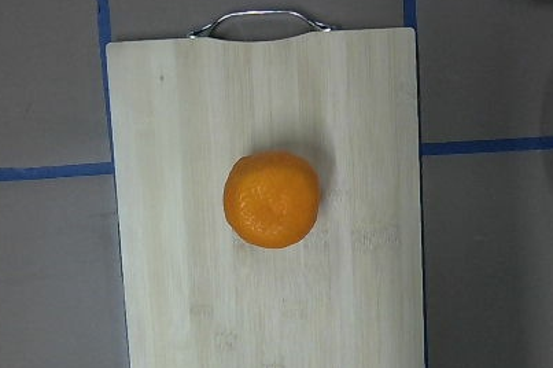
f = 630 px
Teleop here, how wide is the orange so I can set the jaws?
I'd say 6.7 centimeters.
